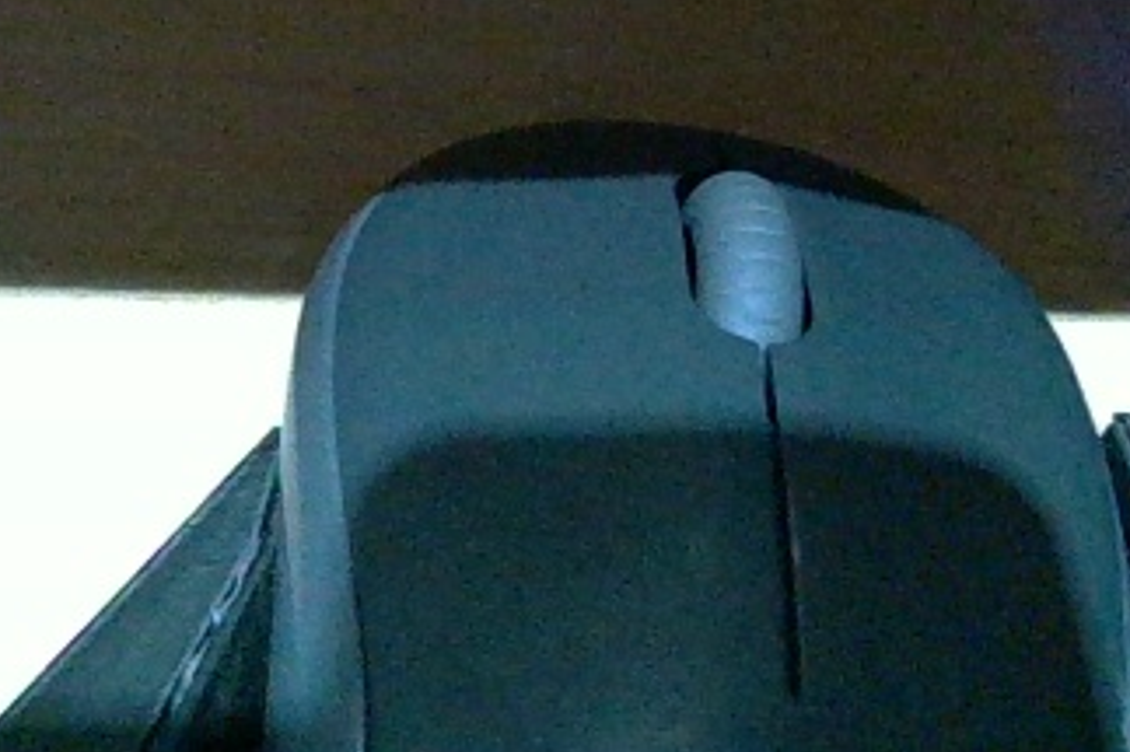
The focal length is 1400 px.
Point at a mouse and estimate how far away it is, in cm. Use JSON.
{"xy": [708, 641], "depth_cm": 7.6}
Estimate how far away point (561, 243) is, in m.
0.094
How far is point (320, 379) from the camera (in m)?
0.088
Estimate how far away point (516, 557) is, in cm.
7.8
